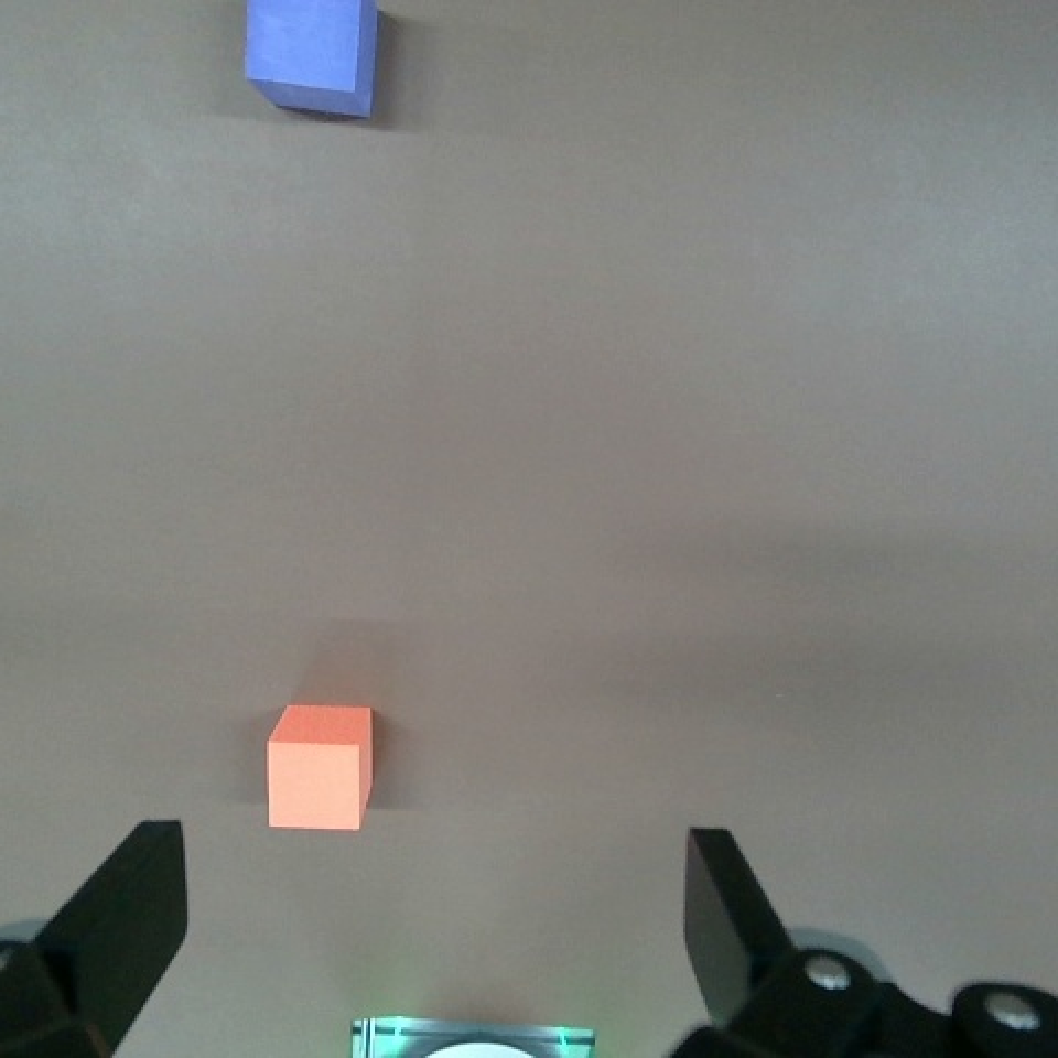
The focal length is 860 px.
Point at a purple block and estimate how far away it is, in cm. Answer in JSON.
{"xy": [309, 51], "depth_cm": 45.9}
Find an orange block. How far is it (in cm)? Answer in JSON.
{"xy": [318, 768], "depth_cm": 56.5}
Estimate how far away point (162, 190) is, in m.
0.527
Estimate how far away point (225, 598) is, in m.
0.593
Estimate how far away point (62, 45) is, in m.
0.507
